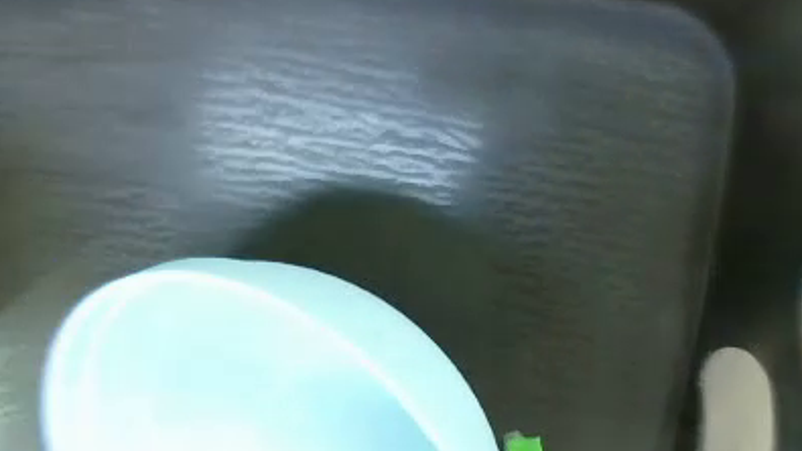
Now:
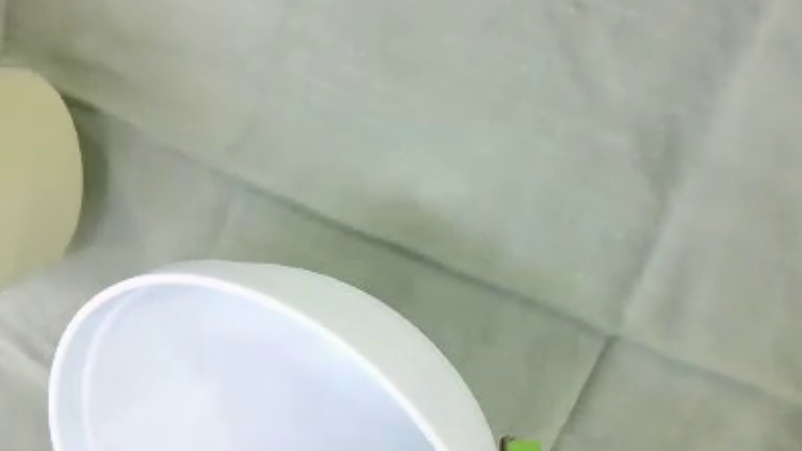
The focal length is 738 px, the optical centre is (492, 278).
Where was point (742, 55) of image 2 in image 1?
[461, 149]
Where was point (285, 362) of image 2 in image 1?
out of view
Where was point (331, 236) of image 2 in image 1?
hidden
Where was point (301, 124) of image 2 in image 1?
hidden
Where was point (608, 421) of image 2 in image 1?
out of view
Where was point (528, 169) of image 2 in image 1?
hidden
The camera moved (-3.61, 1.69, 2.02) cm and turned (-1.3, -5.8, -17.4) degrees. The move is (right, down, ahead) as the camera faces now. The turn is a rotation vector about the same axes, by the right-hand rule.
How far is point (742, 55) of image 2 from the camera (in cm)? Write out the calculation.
Match in image 1: (461, 149)
Lens distortion: too large to triangulate
Estimated depth: about 15.6 cm
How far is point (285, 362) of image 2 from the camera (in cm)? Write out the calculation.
Match in image 1: out of view, so can't triangulate
Estimated depth: about 14.8 cm
